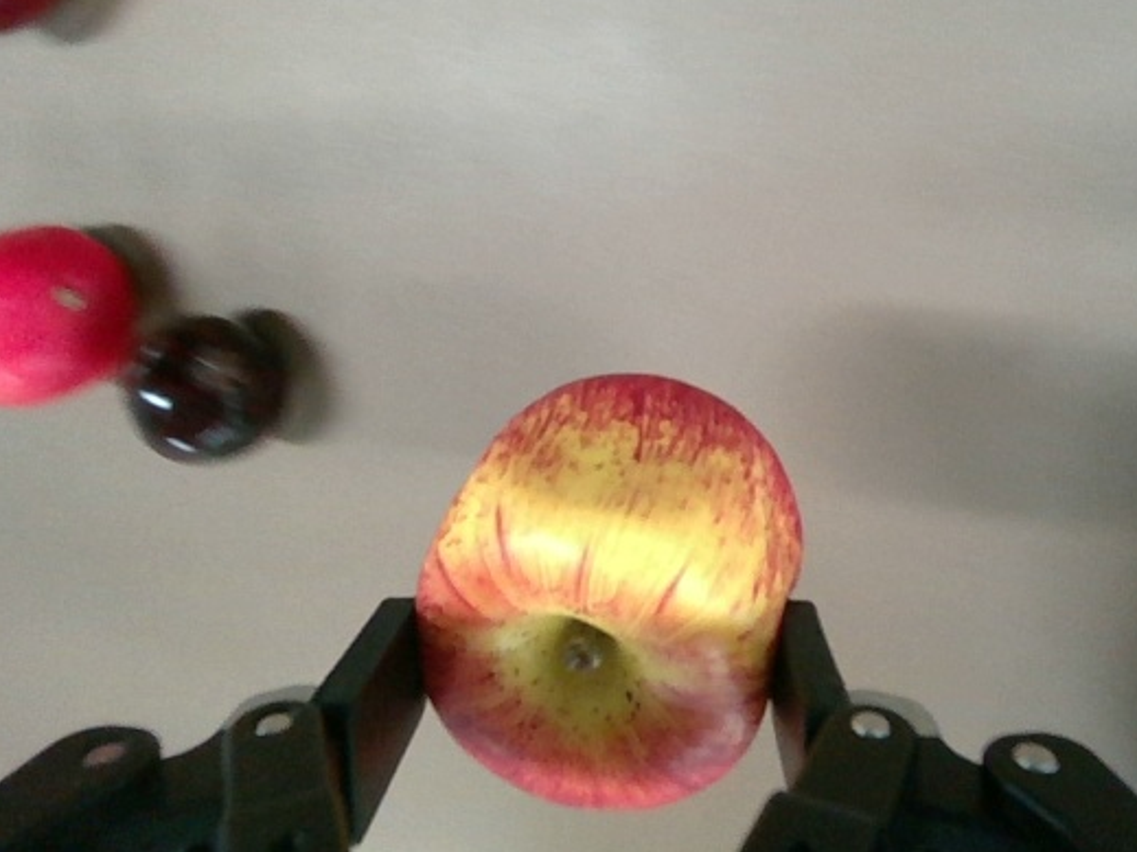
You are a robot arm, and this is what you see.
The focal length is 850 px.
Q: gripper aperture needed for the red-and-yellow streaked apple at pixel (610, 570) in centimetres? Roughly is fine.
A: 6
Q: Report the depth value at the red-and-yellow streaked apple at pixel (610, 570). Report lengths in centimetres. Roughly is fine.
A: 13
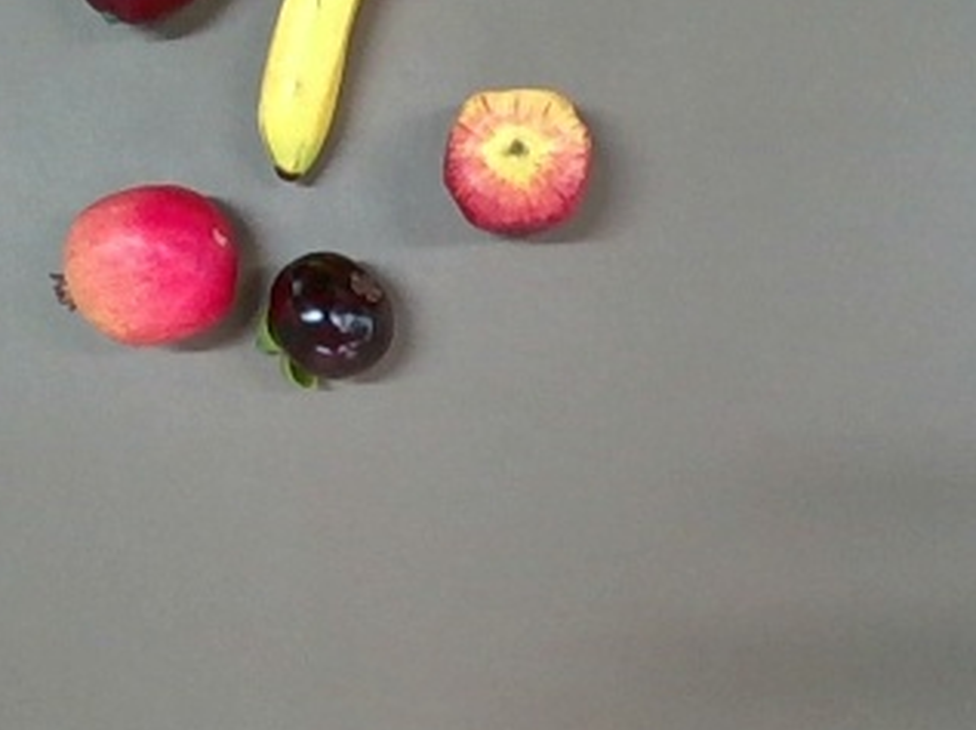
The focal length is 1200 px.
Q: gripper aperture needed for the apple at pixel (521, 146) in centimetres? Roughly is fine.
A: 7
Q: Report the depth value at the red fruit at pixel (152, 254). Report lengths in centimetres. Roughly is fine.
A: 54
